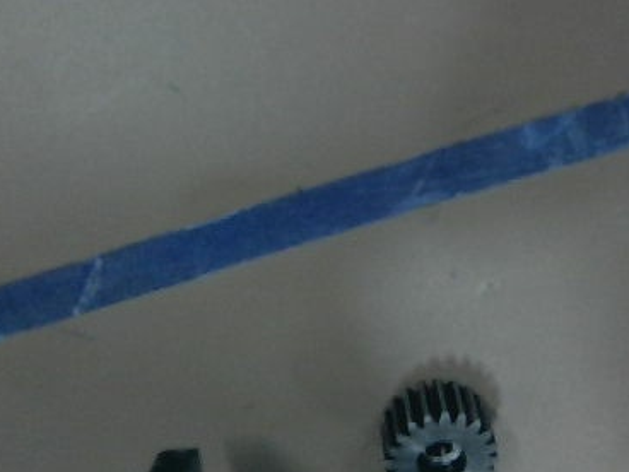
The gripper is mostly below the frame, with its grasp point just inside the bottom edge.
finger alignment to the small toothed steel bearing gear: left: 0.1 cm; up: 1.1 cm
